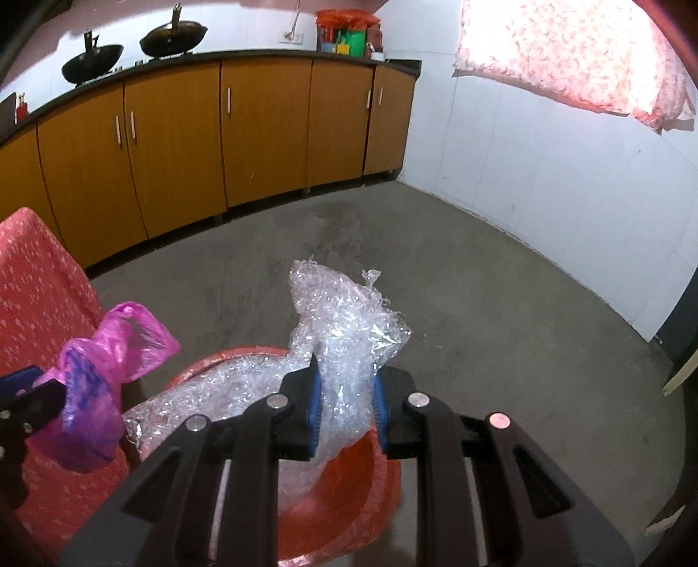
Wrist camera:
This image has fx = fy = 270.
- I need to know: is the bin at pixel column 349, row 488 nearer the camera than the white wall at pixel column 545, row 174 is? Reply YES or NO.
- YES
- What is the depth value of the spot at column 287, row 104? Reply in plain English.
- From where the picture was taken, the spot at column 287, row 104 is about 37.5 inches away.
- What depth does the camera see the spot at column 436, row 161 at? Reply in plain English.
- Seen from the camera, the spot at column 436, row 161 lies at a depth of 57.9 inches.
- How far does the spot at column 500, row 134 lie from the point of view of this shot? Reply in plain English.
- The spot at column 500, row 134 lies at roughly 42.6 inches from the camera.
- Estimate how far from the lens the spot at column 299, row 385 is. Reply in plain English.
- The distance between the lens and the spot at column 299, row 385 is 3.5 inches.
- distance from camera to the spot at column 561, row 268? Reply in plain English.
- The camera depth at the spot at column 561, row 268 is 43.5 inches.
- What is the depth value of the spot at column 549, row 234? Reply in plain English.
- The photo places the spot at column 549, row 234 at a depth of 43.3 inches.
